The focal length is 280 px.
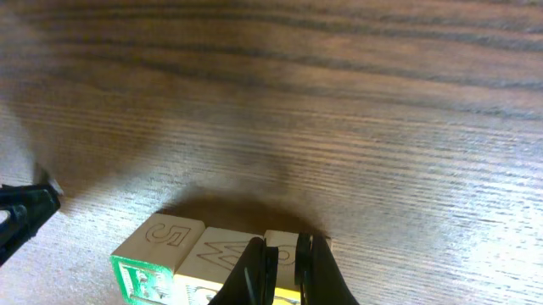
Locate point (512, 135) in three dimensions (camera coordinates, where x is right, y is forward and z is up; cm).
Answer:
(7.9, 8.8, 0.5)

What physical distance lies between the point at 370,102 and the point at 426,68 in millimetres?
20

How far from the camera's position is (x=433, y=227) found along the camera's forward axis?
10.7cm

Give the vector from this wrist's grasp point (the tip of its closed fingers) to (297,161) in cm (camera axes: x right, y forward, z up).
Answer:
(1.2, 1.6, 3.1)

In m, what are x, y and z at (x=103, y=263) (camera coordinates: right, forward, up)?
(-0.104, 0.172, -0.071)

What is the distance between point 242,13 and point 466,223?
0.113m

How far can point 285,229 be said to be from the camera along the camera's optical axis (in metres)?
0.126

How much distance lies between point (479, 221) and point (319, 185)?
60mm

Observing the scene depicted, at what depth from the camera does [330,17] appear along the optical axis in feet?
0.289

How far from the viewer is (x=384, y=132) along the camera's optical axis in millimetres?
98

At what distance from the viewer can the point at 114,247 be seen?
16.4cm

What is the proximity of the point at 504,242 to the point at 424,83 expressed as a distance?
0.070 meters

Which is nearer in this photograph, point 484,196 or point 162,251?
point 484,196

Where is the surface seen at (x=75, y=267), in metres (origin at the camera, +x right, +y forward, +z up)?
(-0.130, 0.182, -0.077)

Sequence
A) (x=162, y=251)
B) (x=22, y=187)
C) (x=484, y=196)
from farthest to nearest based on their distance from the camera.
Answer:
(x=22, y=187) → (x=162, y=251) → (x=484, y=196)

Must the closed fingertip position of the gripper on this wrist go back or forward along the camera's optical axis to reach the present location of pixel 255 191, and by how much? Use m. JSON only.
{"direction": "forward", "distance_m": 0.027}

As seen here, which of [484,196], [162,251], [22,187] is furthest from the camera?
[22,187]

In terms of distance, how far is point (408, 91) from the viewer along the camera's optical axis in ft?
0.298

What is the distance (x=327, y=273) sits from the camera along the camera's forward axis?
6.5 cm

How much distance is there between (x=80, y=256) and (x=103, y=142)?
3.69 inches

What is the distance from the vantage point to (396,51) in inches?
3.43

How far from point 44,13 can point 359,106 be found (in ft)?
0.434

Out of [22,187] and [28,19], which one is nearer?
[28,19]

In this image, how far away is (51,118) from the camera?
0.135m

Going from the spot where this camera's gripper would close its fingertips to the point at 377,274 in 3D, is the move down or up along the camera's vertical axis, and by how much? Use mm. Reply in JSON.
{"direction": "down", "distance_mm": 20}

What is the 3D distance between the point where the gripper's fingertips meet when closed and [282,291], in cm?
1.6

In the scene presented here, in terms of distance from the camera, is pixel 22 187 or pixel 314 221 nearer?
pixel 314 221
